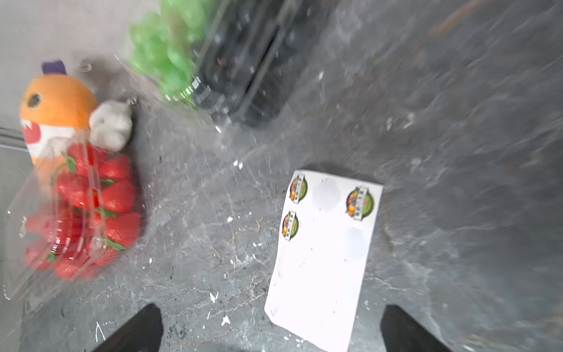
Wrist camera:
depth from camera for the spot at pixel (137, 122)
334 mm
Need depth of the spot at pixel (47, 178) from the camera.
312 mm
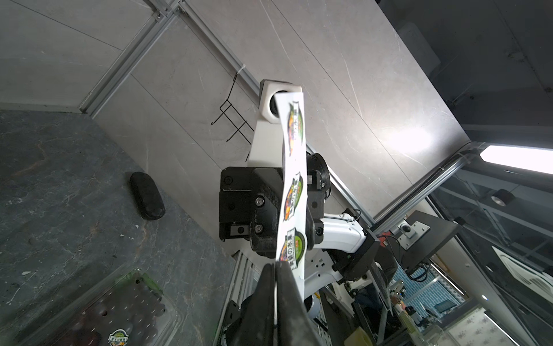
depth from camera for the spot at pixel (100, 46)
559 mm
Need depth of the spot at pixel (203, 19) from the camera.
641 mm
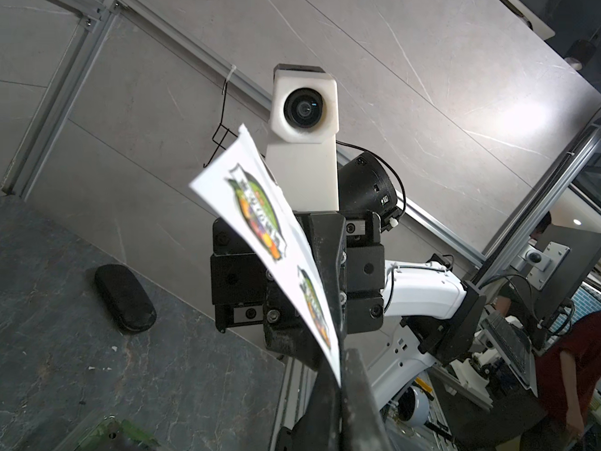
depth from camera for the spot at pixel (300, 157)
164 mm
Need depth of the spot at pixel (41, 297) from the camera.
591 mm
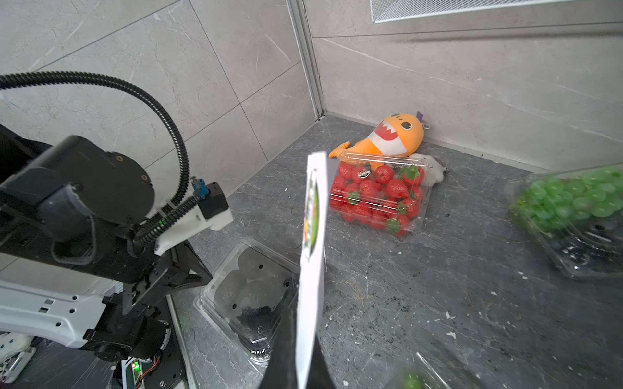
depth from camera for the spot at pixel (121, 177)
179 mm
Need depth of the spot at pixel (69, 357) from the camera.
493 mm
